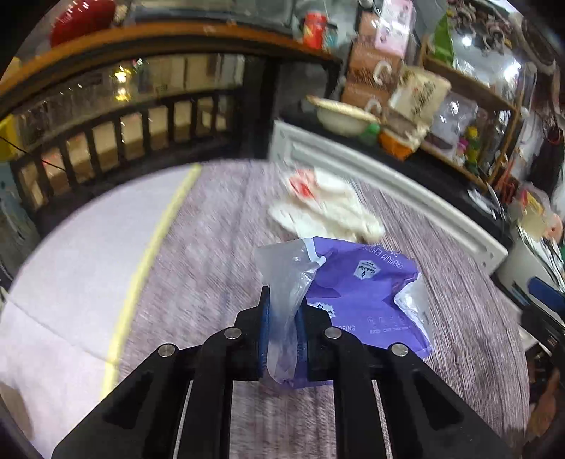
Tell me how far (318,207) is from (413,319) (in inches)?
6.32

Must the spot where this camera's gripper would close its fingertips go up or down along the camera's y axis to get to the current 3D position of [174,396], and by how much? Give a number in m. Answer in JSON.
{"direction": "down", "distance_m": 0.017}

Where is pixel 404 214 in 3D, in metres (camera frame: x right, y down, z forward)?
(0.218, -0.041, 0.345)

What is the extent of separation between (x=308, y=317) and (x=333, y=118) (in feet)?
1.856

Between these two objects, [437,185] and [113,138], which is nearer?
[437,185]

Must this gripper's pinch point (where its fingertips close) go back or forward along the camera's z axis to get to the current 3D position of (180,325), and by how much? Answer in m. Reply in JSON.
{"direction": "forward", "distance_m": 0.031}

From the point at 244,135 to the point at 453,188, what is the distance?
3.591 ft

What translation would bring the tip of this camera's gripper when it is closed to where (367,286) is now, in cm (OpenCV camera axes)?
(6.9, 0.6, 3.6)

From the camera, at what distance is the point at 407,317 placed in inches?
6.08

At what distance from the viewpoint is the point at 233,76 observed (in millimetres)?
992

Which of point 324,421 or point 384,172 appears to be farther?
point 384,172

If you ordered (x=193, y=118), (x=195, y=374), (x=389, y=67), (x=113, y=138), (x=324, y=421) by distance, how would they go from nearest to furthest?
(x=195, y=374) < (x=324, y=421) < (x=389, y=67) < (x=113, y=138) < (x=193, y=118)

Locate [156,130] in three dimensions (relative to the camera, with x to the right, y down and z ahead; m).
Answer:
(-0.634, -0.537, 0.856)

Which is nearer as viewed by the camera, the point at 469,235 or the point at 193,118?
the point at 469,235

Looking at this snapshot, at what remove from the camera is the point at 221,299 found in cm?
18.8

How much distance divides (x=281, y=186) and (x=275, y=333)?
0.891ft

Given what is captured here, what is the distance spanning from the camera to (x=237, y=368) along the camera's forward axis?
63 mm

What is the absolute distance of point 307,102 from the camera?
93.6 cm

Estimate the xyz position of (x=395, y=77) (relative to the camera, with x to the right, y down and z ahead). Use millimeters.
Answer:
(387, -551, 523)

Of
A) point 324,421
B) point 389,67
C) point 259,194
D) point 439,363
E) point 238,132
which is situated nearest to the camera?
point 324,421

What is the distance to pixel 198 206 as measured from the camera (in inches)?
10.88

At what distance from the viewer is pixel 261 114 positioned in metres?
1.042

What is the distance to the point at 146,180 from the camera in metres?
0.306

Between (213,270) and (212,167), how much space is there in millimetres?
225

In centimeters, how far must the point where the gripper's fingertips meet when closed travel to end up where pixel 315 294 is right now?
2.7

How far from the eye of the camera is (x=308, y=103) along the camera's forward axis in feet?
3.070

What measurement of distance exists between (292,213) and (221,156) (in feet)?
3.707
